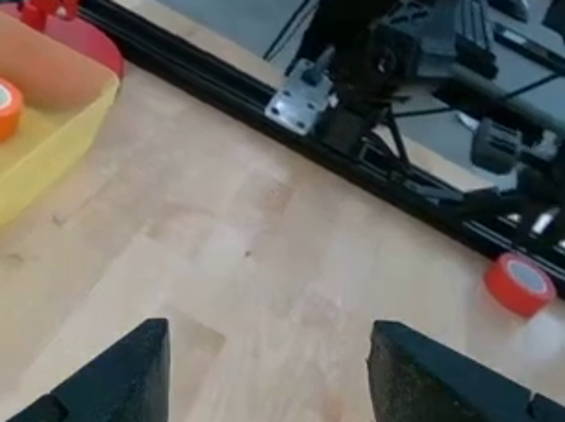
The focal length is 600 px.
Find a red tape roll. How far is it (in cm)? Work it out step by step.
Location: (519, 282)
Opposite edges: (493, 260), (542, 308)
Apparent span = sqrt((542 - 493)**2 + (308 - 260)**2) = 69 px
Physical span ~ 6.2 cm
Depth = focal length * physical span / apparent span = 600 * 6.2 / 69 = 53.9 cm
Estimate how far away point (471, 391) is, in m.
0.075
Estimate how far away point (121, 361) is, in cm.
8.6
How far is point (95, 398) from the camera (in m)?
0.074
